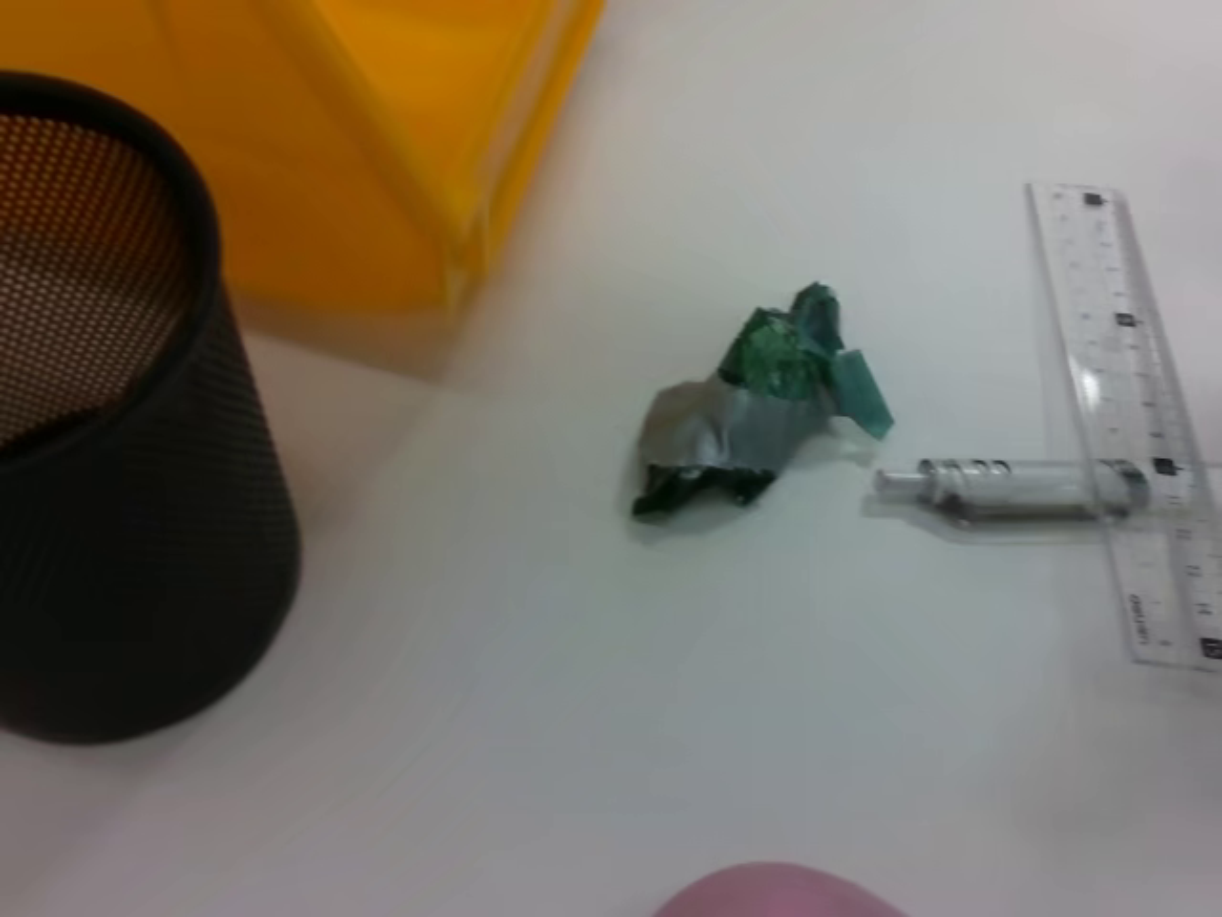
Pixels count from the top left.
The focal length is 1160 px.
object length the pen: 7 centimetres
